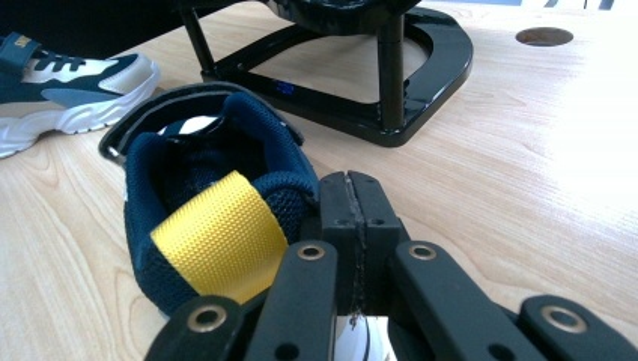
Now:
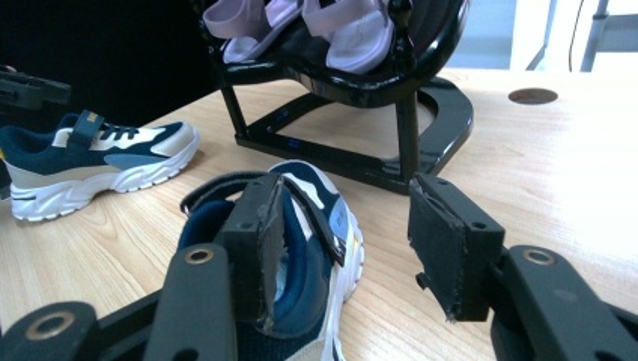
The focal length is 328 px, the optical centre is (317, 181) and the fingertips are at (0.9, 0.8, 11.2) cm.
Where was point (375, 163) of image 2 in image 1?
[354, 108]
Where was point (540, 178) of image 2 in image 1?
[542, 131]
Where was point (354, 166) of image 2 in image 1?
[330, 111]
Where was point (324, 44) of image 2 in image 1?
out of view
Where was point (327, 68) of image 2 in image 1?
out of view
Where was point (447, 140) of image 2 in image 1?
[439, 84]
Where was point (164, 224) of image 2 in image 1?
[111, 171]
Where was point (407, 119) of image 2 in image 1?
[388, 53]
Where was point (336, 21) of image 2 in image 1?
out of view
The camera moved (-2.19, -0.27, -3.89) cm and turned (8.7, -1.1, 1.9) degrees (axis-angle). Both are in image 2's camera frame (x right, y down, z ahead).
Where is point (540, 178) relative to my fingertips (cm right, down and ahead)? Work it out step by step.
Match in image 1: (542, 131)
Lens distortion: small
Without the rotation = (542, 131) rotated by (-8.7, 1.1, -1.9) degrees = (547, 173)
Disparity in x = 547 - 540 = 7 px, too small to triangulate
Depth ~ 26.9 cm
Right of the camera ~ 18.5 cm
Down from the camera ~ -0.2 cm
Offset = (right, down, depth) - fingertips = (18.5, -0.2, 26.9) - (0.9, 0.8, 11.2) = (17.6, -1.0, 15.7) cm
Between the fingers? no
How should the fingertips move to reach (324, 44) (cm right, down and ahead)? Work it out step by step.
Match in image 1: out of view, so can't triangulate
Depth ~ 30.5 cm
Right of the camera = (x - centre x) * depth / focal length = (324 - 317) * 30.5 / 328 = 0.7 cm
Down from the camera = (y - centre y) * depth / focal length = (44 - 181) * 30.5 / 328 = -12.7 cm
Offset = (right, down, depth) - fingertips = (0.7, -12.7, 30.5) - (0.9, 0.8, 11.2) = (-0.2, -13.5, 19.3) cm
Between the fingers? no
